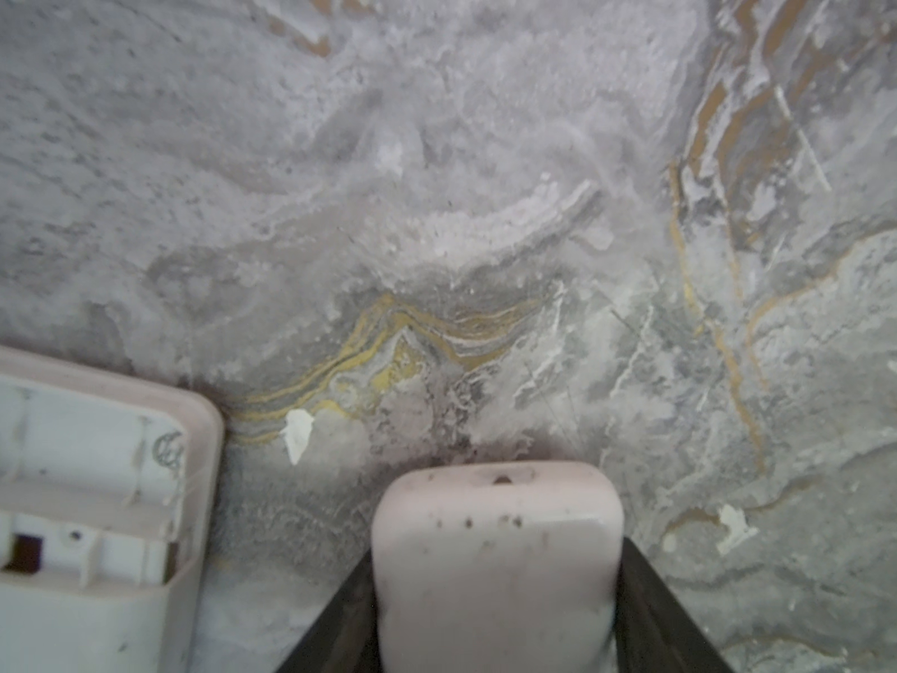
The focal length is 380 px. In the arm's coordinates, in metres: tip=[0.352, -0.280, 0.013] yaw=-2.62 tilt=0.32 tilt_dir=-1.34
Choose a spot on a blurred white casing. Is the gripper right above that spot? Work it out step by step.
Blurred white casing: at (75, 495)
Going straight down, the gripper lands at: (493, 565)
Offset right in the image ≈ -0.087 m
Offset up in the image ≈ 0.025 m
Image right, in the arm's axes = (cos(yaw), sin(yaw)) = (cos(-2.62), sin(-2.62)) = (-0.867, -0.498)
Image up, in the arm's axes = (-sin(yaw), cos(yaw)) = (0.498, -0.867)
Move = offset right × image right + offset up × image up = -0.087 × (-0.867, -0.498) + 0.025 × (0.498, -0.867) = (0.088, 0.022) m
New position = tip + move = (0.352, -0.280) + (0.088, 0.022) = (0.440, -0.258) m
Distance to move = √(0.088² + 0.022²) = 0.091 m
Lined up (within 0.02 m)? 0.091 ≥ 0.02, so no
